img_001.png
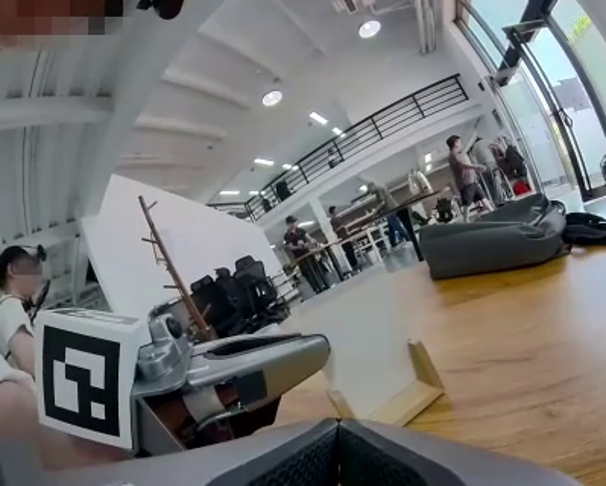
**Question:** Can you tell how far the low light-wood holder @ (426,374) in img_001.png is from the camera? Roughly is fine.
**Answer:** 17 cm.

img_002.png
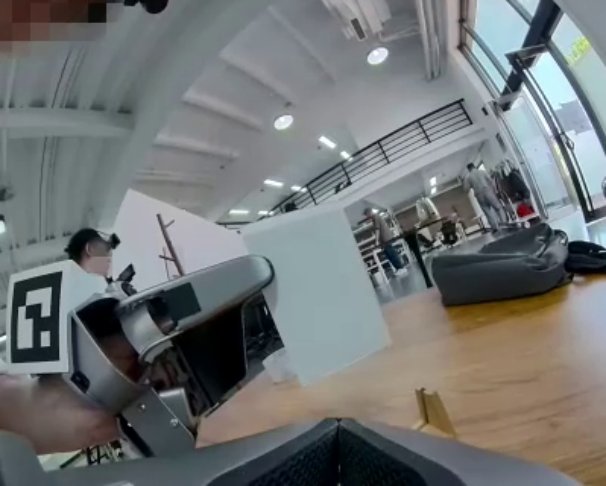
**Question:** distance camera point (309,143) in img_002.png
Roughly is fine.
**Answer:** 640 cm.

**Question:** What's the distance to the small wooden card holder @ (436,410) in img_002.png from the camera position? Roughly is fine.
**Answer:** 16 cm.

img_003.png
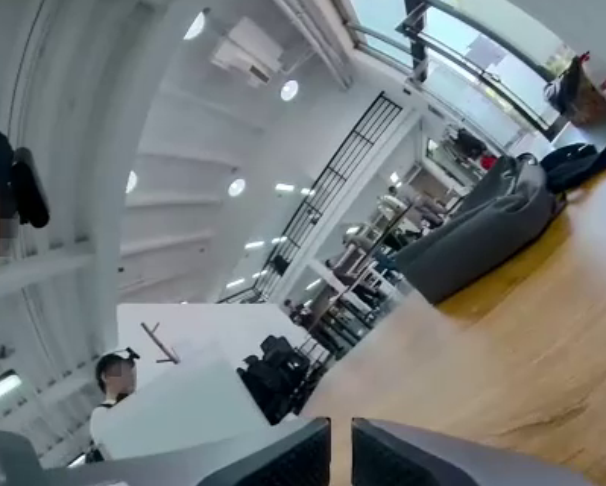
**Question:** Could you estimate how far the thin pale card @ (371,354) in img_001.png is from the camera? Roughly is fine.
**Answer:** 17 cm.

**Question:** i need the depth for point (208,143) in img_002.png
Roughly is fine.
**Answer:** 567 cm.

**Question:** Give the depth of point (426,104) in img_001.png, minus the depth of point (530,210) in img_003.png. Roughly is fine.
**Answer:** 486 cm.

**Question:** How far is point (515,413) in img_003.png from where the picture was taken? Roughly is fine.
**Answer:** 9 cm.

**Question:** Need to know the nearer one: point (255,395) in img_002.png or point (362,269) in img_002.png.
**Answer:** Point (362,269) in img_002.png.

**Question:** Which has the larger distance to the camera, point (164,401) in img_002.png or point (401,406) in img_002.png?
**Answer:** Point (401,406) in img_002.png.

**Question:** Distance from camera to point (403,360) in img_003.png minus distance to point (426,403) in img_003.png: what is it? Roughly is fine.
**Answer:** 15 cm.

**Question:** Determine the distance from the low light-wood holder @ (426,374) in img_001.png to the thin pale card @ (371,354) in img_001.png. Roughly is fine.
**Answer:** 7 cm.

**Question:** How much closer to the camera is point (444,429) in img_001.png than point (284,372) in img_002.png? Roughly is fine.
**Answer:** 43 cm.

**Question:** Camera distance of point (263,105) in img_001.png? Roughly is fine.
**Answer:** 575 cm.

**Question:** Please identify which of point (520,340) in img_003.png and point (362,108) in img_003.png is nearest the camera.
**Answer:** Point (520,340) in img_003.png.

